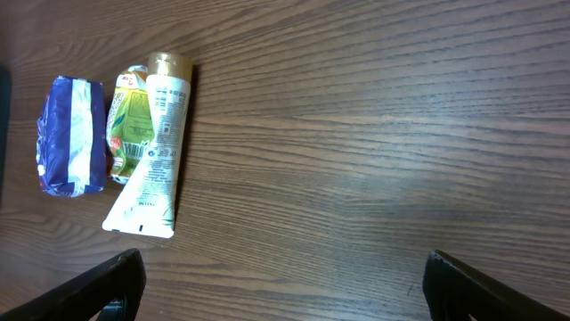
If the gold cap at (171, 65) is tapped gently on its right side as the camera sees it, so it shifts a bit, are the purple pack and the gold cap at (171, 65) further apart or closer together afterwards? Closer together.
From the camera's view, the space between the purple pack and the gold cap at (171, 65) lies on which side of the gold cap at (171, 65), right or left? Left.
